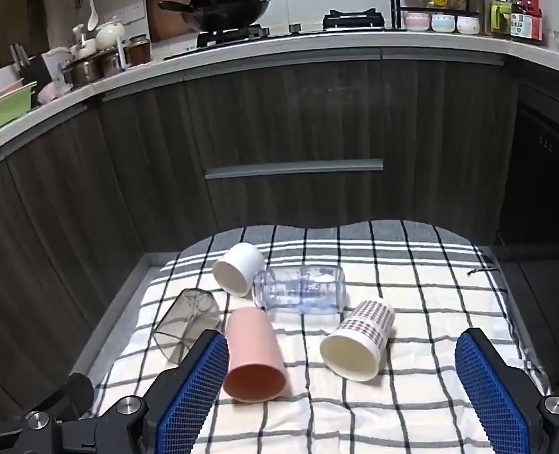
Between the patterned paper cup located at (359, 339) and point (343, 241), the one lying at greater depth is point (343, 241).
Of point (59, 357) and the small table located at (440, 305), the lower depth value goes to the small table located at (440, 305).
For the pink cup located at (253, 355) versus the smoky square cup located at (186, 322), the deeper object is the smoky square cup.
The smoky square cup located at (186, 322) lies at a distance from the pink cup located at (253, 355) of about 4.4 inches.
The white cup located at (238, 268) is at a depth of 20.1 inches.
The z-distance from the camera to the counter located at (280, 42) is 34.2 inches.
